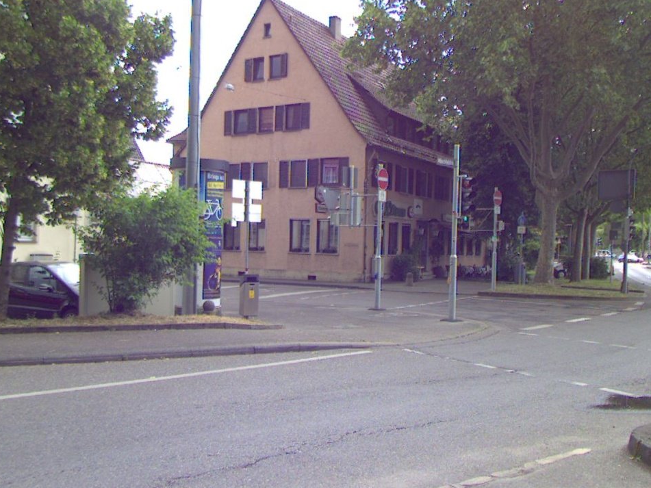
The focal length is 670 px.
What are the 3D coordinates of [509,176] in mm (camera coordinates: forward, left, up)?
(36866, -9861, 3506)

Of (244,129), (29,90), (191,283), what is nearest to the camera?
(29,90)

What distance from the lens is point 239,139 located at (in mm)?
36289

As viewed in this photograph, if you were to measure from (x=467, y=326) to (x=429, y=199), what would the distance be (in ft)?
87.2

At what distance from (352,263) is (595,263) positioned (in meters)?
25.2

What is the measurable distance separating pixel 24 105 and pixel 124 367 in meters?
5.67

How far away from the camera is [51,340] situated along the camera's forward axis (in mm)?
9094

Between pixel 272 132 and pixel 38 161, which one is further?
pixel 272 132

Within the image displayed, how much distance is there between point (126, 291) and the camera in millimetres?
11444

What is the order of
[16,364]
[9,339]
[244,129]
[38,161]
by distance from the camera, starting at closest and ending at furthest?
1. [16,364]
2. [9,339]
3. [38,161]
4. [244,129]

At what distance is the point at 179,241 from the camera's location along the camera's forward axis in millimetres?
12210

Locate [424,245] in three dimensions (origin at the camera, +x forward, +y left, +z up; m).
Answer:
(39.41, -5.65, -0.09)

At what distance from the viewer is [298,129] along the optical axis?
34311 mm

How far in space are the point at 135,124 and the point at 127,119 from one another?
0.16 meters

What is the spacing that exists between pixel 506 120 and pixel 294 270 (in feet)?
43.6

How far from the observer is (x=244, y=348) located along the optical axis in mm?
9874

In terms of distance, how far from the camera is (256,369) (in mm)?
8415

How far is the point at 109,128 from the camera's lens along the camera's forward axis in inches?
421

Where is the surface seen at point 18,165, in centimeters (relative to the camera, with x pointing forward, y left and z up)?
(1143, 532, 130)

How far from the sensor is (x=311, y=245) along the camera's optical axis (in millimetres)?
33912

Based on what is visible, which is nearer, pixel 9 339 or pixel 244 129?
pixel 9 339

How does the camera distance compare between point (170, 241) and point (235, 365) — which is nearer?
point (235, 365)

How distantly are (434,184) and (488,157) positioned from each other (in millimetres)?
6912
